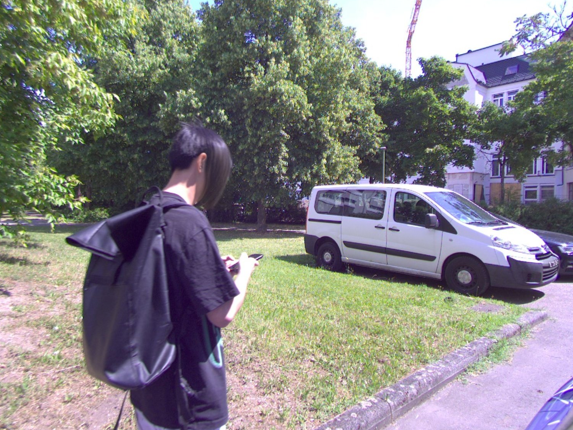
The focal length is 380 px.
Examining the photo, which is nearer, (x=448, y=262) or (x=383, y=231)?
(x=448, y=262)

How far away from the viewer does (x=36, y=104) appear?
4665mm

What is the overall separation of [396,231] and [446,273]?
1138mm

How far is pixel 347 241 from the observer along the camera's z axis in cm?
827

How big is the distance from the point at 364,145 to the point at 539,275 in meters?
17.0

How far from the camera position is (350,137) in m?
27.0

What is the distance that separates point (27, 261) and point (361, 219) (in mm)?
5984

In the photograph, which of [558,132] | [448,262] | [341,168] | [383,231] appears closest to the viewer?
[448,262]

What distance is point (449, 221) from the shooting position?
6753 millimetres

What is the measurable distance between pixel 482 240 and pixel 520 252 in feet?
1.71

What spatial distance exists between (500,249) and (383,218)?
2.09 metres

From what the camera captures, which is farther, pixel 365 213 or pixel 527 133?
pixel 527 133

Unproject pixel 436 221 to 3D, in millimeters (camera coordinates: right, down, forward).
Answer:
(2587, 113, 6811)

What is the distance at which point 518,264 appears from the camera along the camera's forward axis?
608 cm

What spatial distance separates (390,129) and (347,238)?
18484mm

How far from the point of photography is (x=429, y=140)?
72.8ft

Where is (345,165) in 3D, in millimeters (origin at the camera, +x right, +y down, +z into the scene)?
(2410, -1958, 15821)

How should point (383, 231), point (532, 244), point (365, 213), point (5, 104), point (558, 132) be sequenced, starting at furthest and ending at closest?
1. point (558, 132)
2. point (365, 213)
3. point (383, 231)
4. point (532, 244)
5. point (5, 104)

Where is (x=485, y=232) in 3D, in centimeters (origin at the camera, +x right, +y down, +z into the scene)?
(319, 27, 639)

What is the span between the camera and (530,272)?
6.13 meters

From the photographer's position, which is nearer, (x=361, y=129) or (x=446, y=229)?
(x=446, y=229)

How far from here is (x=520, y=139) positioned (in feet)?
69.4

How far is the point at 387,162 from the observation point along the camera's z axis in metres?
25.2
